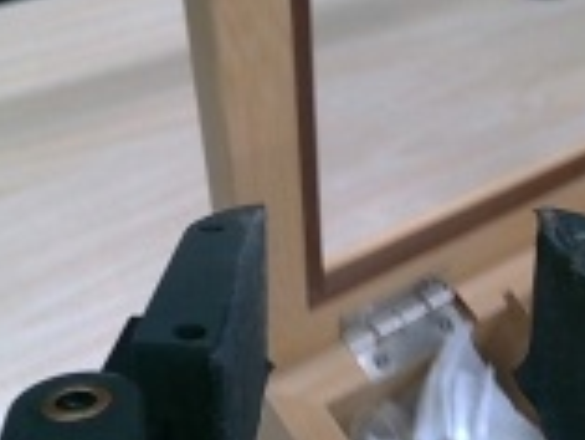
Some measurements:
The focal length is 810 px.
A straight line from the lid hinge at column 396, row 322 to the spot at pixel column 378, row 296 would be 0.011m long.
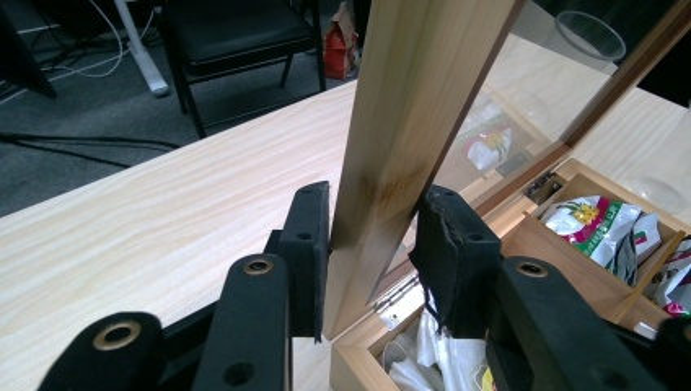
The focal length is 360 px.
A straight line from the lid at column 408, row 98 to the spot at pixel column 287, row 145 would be 0.319m long.
